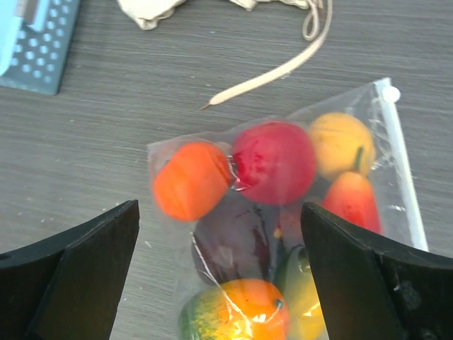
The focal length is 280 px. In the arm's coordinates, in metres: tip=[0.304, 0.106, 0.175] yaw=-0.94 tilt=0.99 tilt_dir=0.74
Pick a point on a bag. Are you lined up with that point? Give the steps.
Bag: pixel (222, 178)
Where the gripper would land if it went straight down: (238, 205)
Error right in the image ≈ -0.011 m
Error up in the image ≈ 0.023 m
Image right, in the arm's axes = (cos(yaw), sin(yaw)) = (cos(-0.94), sin(-0.94)) = (0.590, -0.808)
Image up, in the arm's axes = (-sin(yaw), cos(yaw)) = (0.808, 0.590)
Move = error right × image right + error up × image up = -0.011 × (0.590, -0.808) + 0.023 × (0.808, 0.590) = (0.012, 0.022) m
Goal = tip + move = (0.304, 0.106) + (0.012, 0.022) = (0.316, 0.128) m
Length of the move = √(0.012² + 0.022²) = 0.025 m
Lined up (within 0.02 m)? 0.025 ≥ 0.02, so no
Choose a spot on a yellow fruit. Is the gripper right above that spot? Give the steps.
Yellow fruit: pixel (337, 134)
Where the gripper would land if it went straight down: (238, 205)
Error right in the image ≈ 0.086 m
Error up in the image ≈ 0.061 m
Image right, in the arm's axes = (cos(yaw), sin(yaw)) = (cos(-0.94), sin(-0.94)) = (0.590, -0.808)
Image up, in the arm's axes = (-sin(yaw), cos(yaw)) = (0.808, 0.590)
Move = error right × image right + error up × image up = 0.086 × (0.590, -0.808) + 0.061 × (0.808, 0.590) = (0.100, -0.033) m
Goal = tip + move = (0.304, 0.106) + (0.100, -0.033) = (0.404, 0.073) m
Length of the move = √(0.100² + (-0.033)²) = 0.105 m
Lined up (within 0.02 m)? 0.105 ≥ 0.02, so no
